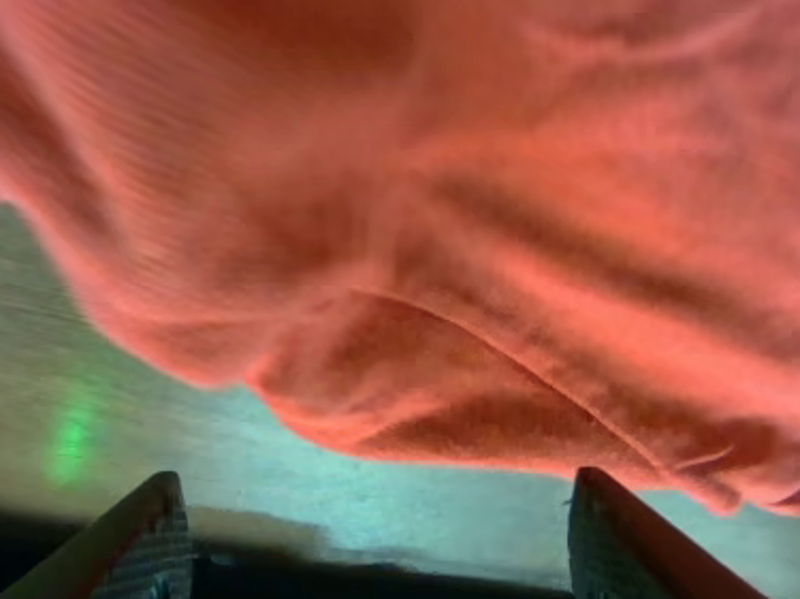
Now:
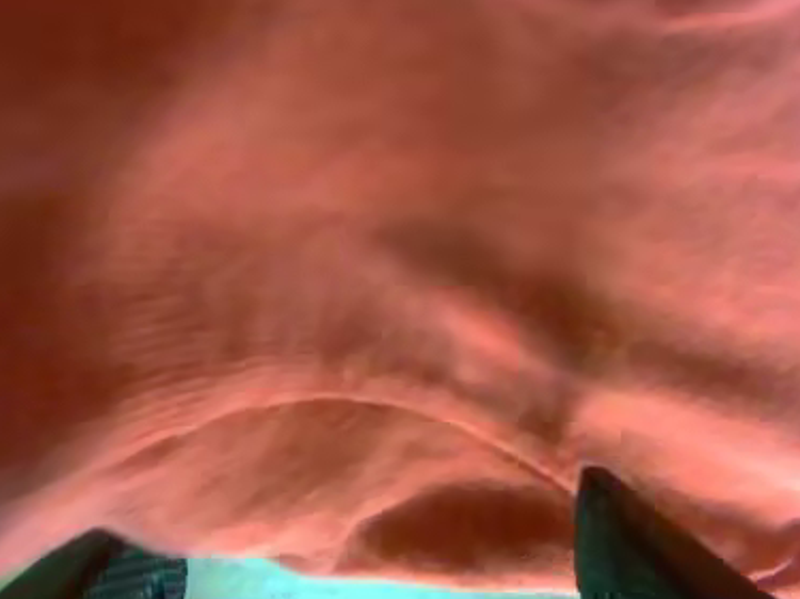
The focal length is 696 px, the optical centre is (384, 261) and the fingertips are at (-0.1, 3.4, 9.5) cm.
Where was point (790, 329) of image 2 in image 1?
[717, 257]
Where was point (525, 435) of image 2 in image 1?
[533, 348]
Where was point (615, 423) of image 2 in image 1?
[596, 327]
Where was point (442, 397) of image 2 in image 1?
[475, 313]
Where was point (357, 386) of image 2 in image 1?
[416, 295]
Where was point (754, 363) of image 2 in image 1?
[693, 283]
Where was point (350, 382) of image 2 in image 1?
[411, 291]
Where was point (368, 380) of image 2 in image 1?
[423, 292]
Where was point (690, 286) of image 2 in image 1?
[644, 227]
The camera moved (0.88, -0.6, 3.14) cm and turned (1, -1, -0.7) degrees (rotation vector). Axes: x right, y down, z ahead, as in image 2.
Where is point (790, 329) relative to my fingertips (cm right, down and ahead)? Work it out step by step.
In image 1: (717, 257)
Lens distortion: small
Without the rotation = (717, 257) rotated by (-1, 1, 0.7) degrees = (732, 273)
Disparity in x = 732 − 790 = -58 px
Pixels from centre = 732 − 384 = 348 px
Depth = (focal length × move right − pixels from centre × move ahead) ÷ disparity = (696 × 0.88 − 348 × 3.14) ÷ (-58) = (612.48 − 1092.72) ÷ (-58) = -480.24 ÷ (-58) = 8.3 cm
Right of the camera = (x − centre x) × depth ÷ focal length = (790 − 384) × 8.3 ÷ 696 = 4.8 cm
Down from the camera = (y − centre y) × depth ÷ focal length = (329 − 261) × 8.3 ÷ 696 = 0.8 cm
Offset = (right, down, depth) − fingertips = (4.8, 0.8, 8.3) − (-0.1, 3.4, 9.5) = (4.9, -2.6, -1.2) cm
Would closing now pinch that exact spot? no
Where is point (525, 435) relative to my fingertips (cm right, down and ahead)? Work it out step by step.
In image 1: (533, 348)
Lens distortion: small
Without the rotation = (533, 348) rotated by (-1, 1, 0.7) degrees = (545, 363)
Disparity in y = 363 − 435 = -72 px
Pixels from centre = 363 − 261 = 102 px
Depth = (focal length × move down − pixels from centre × move ahead) ÷ disparity = (696 × (-0.6) − 102 × 3.14) ÷ (-72) = (-417.6 − 320.28) ÷ (-72) = -737.88 ÷ (-72) = 10.2 cm
Right of the camera = (x − centre x) × depth ÷ focal length = (525 − 384) × 10.2 ÷ 696 = 2.1 cm
Down from the camera = (y − centre y) × depth ÷ focal length = (435 − 261) × 10.2 ÷ 696 = 2.5 cm
Offset = (right, down, depth) − fingertips = (2.1, 2.5, 10.2) − (-0.1, 3.4, 9.5) = (2.2, -0.9, 0.7) cm
Would closing now pinch that exact spot? maybe
